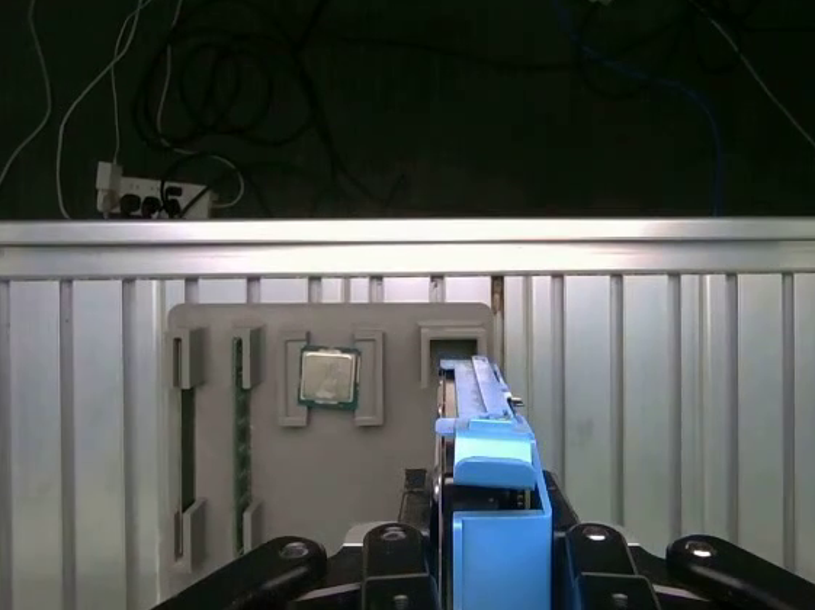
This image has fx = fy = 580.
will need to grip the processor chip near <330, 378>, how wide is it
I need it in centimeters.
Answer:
Around 3.6 centimeters
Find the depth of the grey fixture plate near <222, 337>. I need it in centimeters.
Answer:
Around 35.7 centimeters
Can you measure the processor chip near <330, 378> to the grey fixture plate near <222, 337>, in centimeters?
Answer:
Around 7.3 centimeters
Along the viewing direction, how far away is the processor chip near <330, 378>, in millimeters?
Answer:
Around 352 millimeters
